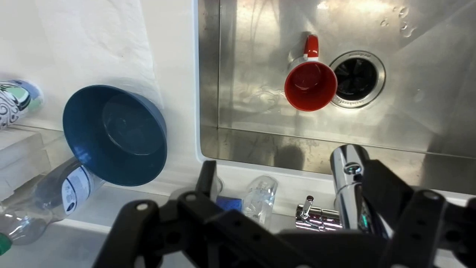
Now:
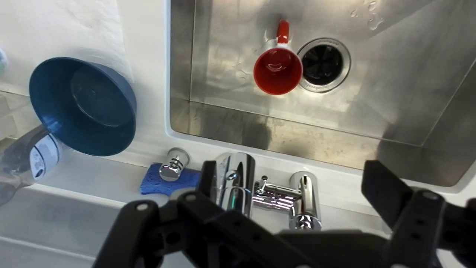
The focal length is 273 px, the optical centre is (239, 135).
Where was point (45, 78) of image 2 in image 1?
[78, 108]
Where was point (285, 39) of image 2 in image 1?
[316, 53]
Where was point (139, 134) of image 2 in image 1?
[170, 161]
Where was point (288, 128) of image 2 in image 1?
[324, 148]
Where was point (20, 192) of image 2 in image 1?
[51, 228]
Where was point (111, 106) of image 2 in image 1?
[141, 134]
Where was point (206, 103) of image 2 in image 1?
[234, 128]
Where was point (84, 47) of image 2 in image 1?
[115, 77]
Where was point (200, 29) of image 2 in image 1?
[226, 55]
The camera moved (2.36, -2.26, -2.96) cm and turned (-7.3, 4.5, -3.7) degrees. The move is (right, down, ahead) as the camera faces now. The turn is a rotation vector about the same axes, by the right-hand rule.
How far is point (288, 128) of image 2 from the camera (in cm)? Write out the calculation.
In image 1: (324, 148)
Lens distortion: small
Without the rotation = (324, 148) rotated by (7.3, -4.5, 3.7) degrees = (301, 118)
Parallax in x = 301 − 288 = 13 px
Pixels from centre = 301 − 239 = 62 px
Depth = (focal length × move right − pixels from centre × move ahead) ÷ parallax = (273 × 2.36 − 62 × (-2.96)) ÷ 13 = (644.28 − (-183.52)) ÷ 13 = 827.8 ÷ 13 = 63.7 cm
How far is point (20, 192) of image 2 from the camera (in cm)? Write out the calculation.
In image 1: (51, 228)
Lens distortion: small
Without the rotation = (51, 228) rotated by (7.3, -4.5, 3.7) degrees = (20, 182)
Parallax in y = 182 − 192 = -10 px
Pixels from centre = 182 − 135 = 47 px
Depth = (focal length × move down − pixels from centre × move ahead) ÷ parallax = (273 × (-2.26) − 47 × (-2.96)) ÷ (-10) = (-616.98 − (-139.12)) ÷ (-10) = -477.86 ÷ (-10) = 47.8 cm
